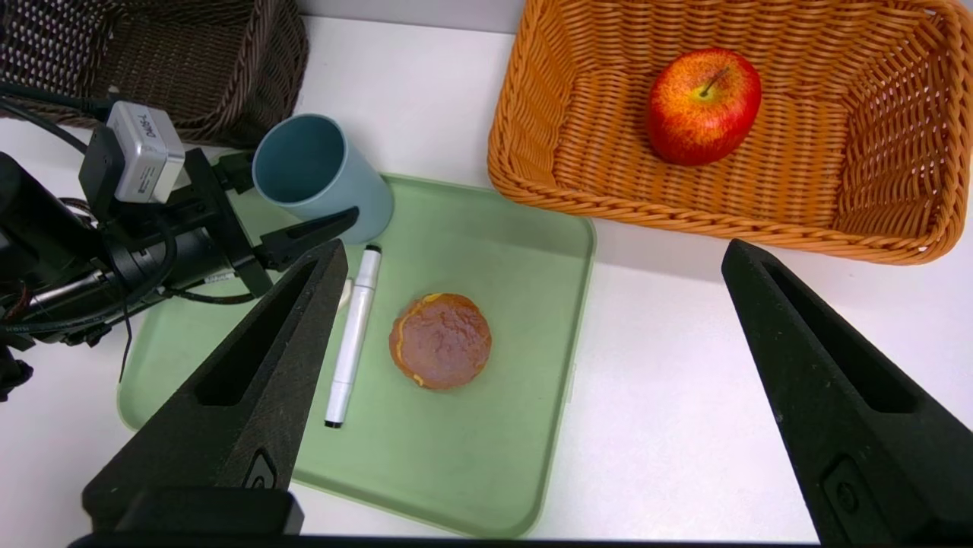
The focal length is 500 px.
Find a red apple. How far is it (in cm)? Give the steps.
Position in the image: (704, 97)
Opposite edges: (694, 165), (712, 49)
Size in the image = √((712 - 694)² + (165 - 49)²) = 117 px
True size ≈ 8.0 cm
Depth = focal length · true size / size in the image = 500 · 8.0 / 117 = 34.2 cm
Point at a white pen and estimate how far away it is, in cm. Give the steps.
Position in the image: (362, 291)
Opposite edges: (331, 427), (374, 245)
Size in the image = √((374 - 331)² + (427 - 245)²) = 187 px
True size ≈ 15.4 cm
Depth = focal length · true size / size in the image = 500 · 15.4 / 187 = 41.2 cm
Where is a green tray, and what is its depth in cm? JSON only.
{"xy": [437, 455], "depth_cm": 38.8}
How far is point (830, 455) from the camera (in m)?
0.078
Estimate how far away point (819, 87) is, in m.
0.392
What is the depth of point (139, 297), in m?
0.302
